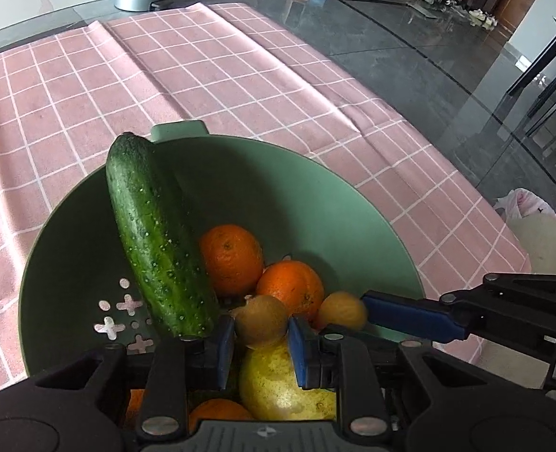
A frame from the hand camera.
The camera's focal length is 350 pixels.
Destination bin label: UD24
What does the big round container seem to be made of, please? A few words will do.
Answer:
Apparently plastic
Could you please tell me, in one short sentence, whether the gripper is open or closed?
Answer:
The gripper is partly closed, with a round tan item between its fingers.
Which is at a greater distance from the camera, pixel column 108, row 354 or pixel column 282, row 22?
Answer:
Pixel column 282, row 22.
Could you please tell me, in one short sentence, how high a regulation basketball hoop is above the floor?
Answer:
A regulation basketball hoop is 10 feet (about 3.05 metres) above the floor.
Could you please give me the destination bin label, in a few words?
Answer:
Bin label UD24
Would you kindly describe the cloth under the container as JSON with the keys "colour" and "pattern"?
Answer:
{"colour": "pink", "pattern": "white checked lines"}
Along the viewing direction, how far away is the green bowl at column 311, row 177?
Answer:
8.3 inches.
